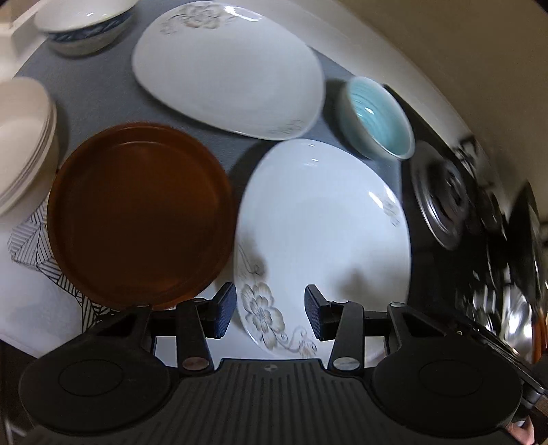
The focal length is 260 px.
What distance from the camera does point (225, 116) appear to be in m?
0.196

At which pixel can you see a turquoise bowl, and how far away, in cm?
(376, 116), 30.3 cm

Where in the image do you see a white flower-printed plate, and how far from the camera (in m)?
[322,233], 0.233 m

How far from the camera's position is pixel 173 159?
17.8cm

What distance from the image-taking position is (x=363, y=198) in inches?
9.97

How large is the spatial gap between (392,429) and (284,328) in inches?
6.24

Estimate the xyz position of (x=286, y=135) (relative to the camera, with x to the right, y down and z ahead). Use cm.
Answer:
(1.1, -7.8, 20.2)

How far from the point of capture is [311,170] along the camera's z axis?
224 mm

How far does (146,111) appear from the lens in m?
0.179

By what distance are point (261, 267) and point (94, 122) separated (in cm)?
18.1

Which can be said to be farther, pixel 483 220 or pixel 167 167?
pixel 483 220

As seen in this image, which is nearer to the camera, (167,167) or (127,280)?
(127,280)

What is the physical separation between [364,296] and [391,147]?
195 mm

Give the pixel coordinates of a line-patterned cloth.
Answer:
(30, 239)

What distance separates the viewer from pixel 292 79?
0.786 ft

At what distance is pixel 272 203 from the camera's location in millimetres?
205

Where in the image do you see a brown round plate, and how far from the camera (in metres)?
(140,212), 0.163 metres

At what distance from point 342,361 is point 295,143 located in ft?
0.603

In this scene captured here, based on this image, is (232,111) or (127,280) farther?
(232,111)

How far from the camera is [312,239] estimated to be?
22.7 cm

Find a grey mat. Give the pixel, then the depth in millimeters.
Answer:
(92,99), 156 millimeters

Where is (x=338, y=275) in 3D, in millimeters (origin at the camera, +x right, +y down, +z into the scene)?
(62, 43, 235)
